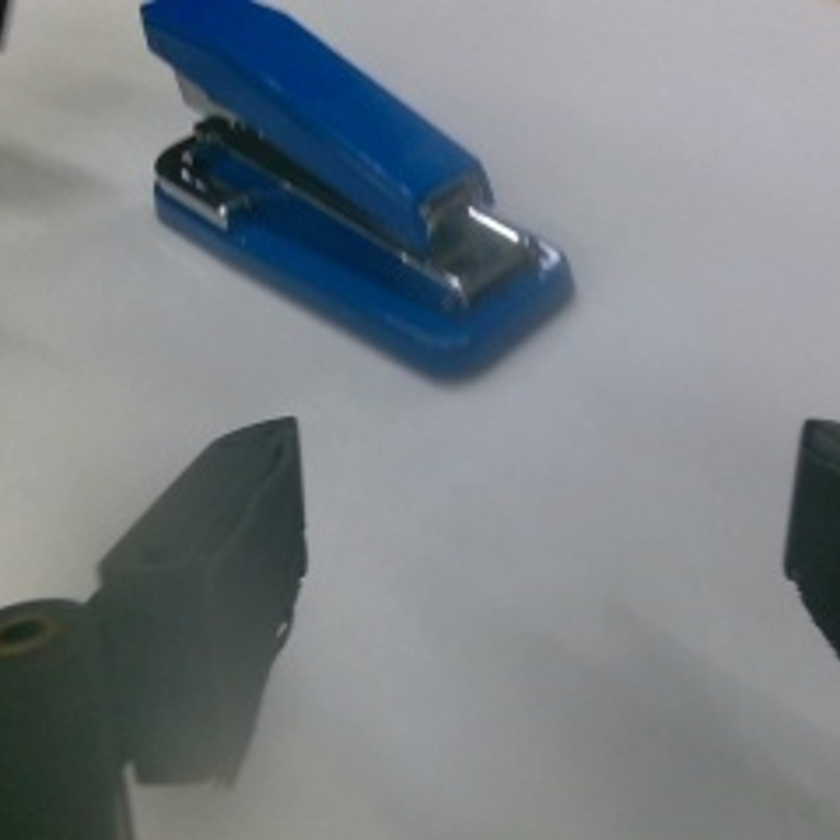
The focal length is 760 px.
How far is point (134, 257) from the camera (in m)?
0.224
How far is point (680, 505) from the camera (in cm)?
15.4
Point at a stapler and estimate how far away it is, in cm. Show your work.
Position in the image: (316, 183)
Opposite edges: (261, 277), (396, 98)
Span in pixels = √((396 − 261)² + (277 − 98)²) = 224 px
Real span ≈ 5.8 cm
Depth = focal length × real span / span in pixels = 760 × 5.8 / 224 = 19.7 cm
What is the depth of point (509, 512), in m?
0.155
